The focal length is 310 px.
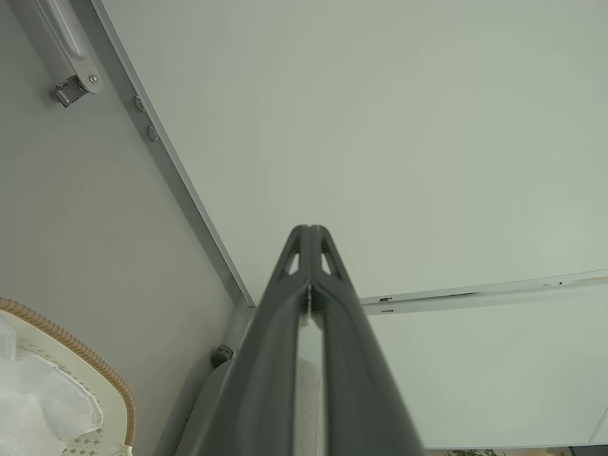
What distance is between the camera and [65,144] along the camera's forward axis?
563 mm

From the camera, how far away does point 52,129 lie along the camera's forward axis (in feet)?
1.775

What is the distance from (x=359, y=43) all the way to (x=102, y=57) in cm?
56.5

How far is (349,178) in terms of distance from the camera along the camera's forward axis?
28.83 inches

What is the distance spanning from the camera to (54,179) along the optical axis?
0.529 m

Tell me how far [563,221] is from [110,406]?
3.187ft

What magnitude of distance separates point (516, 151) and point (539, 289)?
42.1cm

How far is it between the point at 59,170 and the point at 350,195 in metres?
0.592

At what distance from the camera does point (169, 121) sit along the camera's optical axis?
2.324 ft

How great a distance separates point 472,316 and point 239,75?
0.884m

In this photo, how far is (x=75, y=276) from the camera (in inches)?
21.00

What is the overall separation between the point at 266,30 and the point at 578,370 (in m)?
1.330

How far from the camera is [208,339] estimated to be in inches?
34.40

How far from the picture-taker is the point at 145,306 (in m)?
0.677

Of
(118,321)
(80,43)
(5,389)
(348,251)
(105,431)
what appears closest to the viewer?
(5,389)

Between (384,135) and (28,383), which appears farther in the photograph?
(384,135)

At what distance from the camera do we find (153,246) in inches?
28.96

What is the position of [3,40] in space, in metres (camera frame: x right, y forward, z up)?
(-0.492, 0.479, 0.310)

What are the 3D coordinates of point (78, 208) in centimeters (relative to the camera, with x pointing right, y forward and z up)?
(-42.2, 56.4, 3.8)

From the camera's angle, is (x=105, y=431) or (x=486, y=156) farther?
(x=486, y=156)

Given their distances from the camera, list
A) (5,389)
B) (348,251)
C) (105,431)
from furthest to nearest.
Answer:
(348,251), (105,431), (5,389)

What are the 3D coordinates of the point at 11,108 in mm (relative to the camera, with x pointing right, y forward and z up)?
(-472, 478, 194)

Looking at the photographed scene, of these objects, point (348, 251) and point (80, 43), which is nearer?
point (80, 43)
